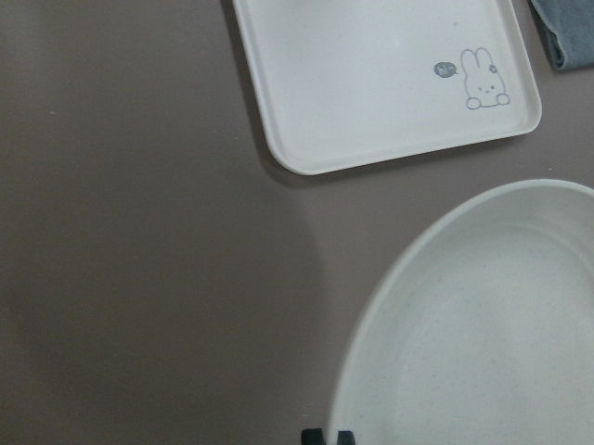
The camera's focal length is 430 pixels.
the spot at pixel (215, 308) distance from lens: 31.2 cm.
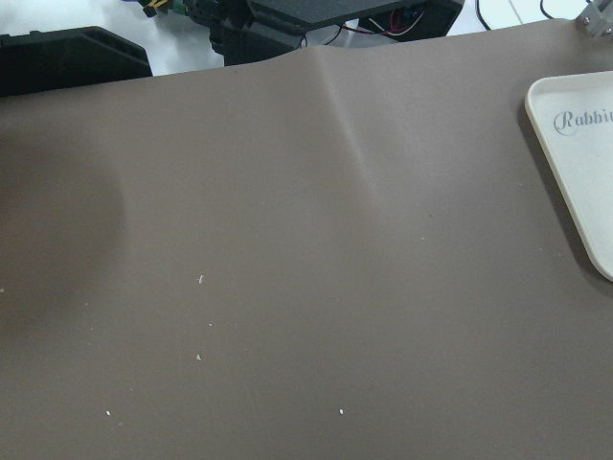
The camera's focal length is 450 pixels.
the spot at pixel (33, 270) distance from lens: 34.1 cm.
